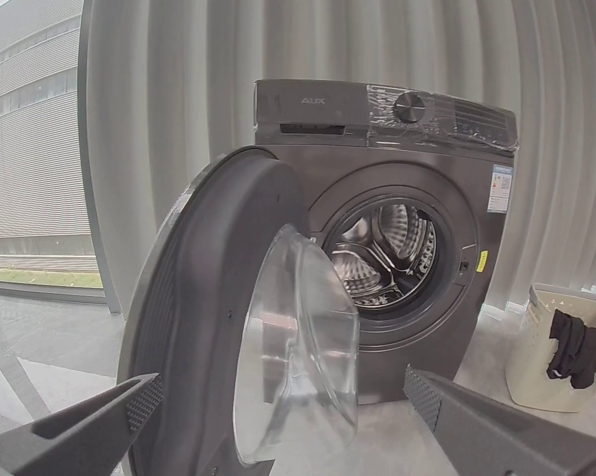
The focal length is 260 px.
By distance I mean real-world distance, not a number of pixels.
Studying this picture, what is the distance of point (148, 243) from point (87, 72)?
0.704m

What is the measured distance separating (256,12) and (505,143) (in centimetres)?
83.7

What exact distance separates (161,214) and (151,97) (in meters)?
0.412

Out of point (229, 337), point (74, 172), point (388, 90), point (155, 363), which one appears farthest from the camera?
point (74, 172)

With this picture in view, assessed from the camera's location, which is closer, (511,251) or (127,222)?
(127,222)

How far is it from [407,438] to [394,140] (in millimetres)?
757

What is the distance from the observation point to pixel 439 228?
54.1 centimetres

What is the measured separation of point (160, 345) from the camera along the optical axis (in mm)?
121

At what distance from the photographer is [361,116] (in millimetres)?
456

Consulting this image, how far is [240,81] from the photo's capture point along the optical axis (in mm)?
799

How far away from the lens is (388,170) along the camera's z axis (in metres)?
0.498

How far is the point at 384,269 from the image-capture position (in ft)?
2.823

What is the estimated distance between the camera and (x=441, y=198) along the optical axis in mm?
521

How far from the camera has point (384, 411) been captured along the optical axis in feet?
2.217

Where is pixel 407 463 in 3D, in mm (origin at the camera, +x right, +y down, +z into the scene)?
(294, 573, 505)

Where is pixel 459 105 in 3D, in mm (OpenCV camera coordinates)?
(340, -277, 462)

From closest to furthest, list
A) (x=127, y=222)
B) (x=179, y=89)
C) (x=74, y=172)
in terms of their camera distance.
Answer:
(x=179, y=89), (x=127, y=222), (x=74, y=172)

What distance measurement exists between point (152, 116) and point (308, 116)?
24.60 inches

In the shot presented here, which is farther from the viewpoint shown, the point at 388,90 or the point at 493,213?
the point at 493,213

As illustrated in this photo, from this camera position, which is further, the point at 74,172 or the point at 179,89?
the point at 74,172

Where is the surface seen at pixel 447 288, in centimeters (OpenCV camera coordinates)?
(36.9, 12.2, 58.5)

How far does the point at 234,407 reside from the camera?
166 mm

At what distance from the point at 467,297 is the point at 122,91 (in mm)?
1272
